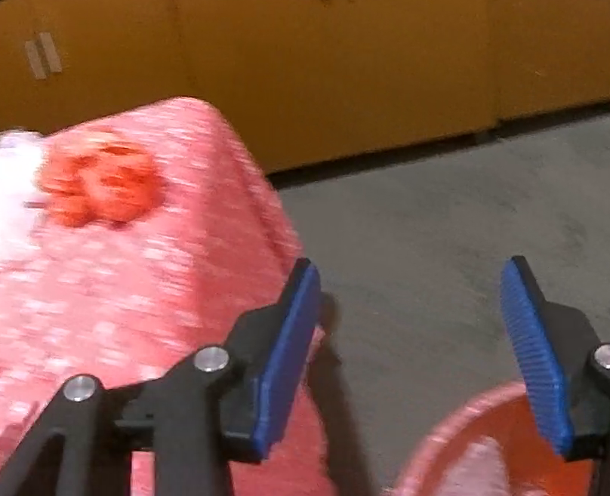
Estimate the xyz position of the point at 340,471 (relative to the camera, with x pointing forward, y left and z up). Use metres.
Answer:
(0.662, -0.037, -0.349)

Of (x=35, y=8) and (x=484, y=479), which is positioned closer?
(x=484, y=479)

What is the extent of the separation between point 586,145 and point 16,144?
1.30 m

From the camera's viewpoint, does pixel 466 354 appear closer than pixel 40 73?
Yes

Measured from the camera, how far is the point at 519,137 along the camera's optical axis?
120.5cm

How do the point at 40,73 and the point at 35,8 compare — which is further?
the point at 40,73

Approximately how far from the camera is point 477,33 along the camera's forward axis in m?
0.99

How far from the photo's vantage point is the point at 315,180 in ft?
4.23

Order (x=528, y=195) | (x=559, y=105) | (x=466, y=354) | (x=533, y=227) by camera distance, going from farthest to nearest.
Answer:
1. (x=559, y=105)
2. (x=528, y=195)
3. (x=533, y=227)
4. (x=466, y=354)

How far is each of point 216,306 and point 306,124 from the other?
0.88 metres

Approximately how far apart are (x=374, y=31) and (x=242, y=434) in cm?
107.7

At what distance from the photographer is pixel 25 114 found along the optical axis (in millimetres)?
1099

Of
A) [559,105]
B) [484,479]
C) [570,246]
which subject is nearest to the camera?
[484,479]

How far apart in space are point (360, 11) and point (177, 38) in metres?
0.44

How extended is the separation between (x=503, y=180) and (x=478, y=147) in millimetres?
176

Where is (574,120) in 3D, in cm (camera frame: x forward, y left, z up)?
(120.2, -81.5, 37.3)

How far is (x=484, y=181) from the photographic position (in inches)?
43.43

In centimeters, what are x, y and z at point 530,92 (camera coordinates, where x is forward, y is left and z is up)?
(109.4, -60.4, 41.3)

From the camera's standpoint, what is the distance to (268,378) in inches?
3.31

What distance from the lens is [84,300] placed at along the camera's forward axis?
286 mm

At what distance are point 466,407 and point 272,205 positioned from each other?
15.22 inches

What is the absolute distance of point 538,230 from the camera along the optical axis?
92.1 centimetres

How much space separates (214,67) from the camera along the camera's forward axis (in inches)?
41.23
